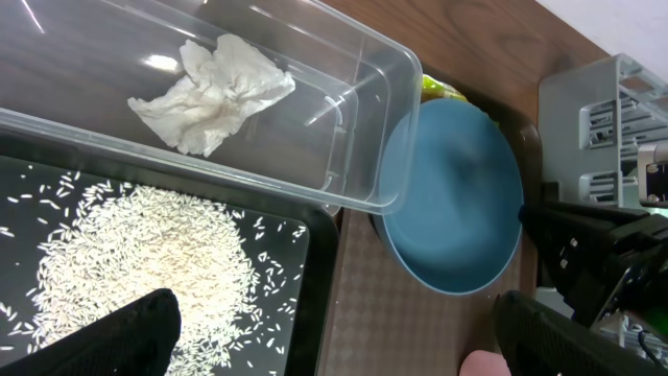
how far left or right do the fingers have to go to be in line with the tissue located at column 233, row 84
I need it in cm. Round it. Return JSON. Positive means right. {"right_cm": -8}
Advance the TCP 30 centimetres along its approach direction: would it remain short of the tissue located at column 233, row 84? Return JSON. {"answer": false}
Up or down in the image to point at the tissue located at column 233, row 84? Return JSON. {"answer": "up"}
